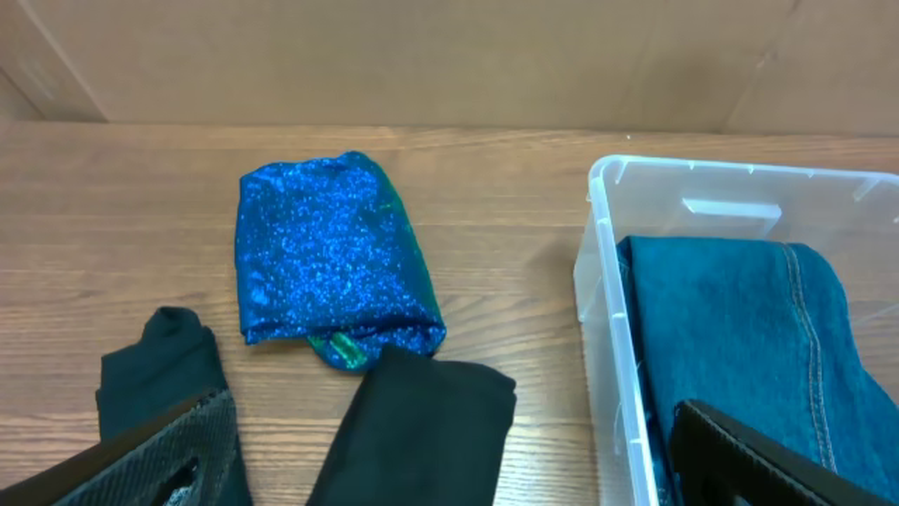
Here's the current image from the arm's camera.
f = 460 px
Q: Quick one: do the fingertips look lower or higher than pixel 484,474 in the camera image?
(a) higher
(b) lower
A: a
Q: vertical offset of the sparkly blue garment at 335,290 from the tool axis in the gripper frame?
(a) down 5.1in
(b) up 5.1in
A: a
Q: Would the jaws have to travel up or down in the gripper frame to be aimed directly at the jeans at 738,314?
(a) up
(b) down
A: b
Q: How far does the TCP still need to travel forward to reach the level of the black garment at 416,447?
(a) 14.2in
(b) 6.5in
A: b
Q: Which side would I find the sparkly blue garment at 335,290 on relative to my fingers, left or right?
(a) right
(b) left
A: b
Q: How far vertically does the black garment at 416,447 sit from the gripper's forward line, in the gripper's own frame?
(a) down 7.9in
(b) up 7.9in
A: a
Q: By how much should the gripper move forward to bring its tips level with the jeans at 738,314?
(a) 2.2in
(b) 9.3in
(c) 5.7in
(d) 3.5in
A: b
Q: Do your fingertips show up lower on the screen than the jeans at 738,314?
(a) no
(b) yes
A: b
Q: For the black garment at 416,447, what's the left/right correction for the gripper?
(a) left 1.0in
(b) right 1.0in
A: a
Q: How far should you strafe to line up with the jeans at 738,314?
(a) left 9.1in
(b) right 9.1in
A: b
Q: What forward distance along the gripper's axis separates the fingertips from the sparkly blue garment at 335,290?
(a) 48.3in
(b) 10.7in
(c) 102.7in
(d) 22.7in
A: b
